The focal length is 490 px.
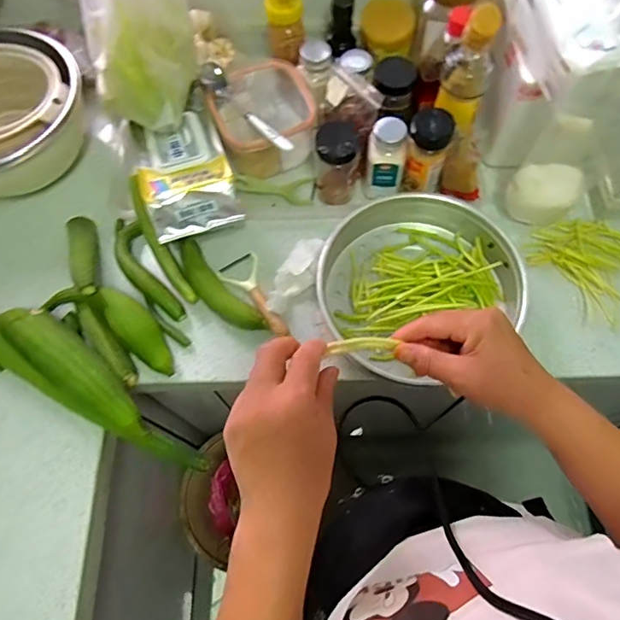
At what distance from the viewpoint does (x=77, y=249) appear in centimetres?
65.2

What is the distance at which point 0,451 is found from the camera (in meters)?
0.59

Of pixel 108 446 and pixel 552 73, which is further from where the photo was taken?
pixel 108 446

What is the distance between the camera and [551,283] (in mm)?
646

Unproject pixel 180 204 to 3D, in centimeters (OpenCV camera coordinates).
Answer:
(-15.9, -13.0, 61.4)

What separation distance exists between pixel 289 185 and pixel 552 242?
1.239ft

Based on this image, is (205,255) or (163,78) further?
(205,255)

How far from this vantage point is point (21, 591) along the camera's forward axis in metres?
0.54

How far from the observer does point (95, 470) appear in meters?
0.59

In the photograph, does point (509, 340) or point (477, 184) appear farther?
point (477, 184)

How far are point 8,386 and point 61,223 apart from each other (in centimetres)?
23.6

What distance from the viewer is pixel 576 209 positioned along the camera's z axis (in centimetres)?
72.9

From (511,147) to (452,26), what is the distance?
0.610ft

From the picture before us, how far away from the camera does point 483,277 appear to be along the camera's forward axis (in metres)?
0.66

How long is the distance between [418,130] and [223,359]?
378 millimetres

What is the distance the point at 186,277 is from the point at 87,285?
12.0 cm

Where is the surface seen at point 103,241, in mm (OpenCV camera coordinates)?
(-288, -96, 698)

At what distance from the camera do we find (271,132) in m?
0.65

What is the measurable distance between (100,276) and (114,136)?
0.34m

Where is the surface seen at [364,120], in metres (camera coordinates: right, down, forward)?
(0.073, -0.253, 0.661)

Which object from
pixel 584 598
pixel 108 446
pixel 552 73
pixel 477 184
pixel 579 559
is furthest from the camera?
pixel 477 184

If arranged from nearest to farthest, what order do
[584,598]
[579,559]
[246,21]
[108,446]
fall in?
1. [584,598]
2. [579,559]
3. [108,446]
4. [246,21]

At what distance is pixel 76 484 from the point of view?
57.7 cm
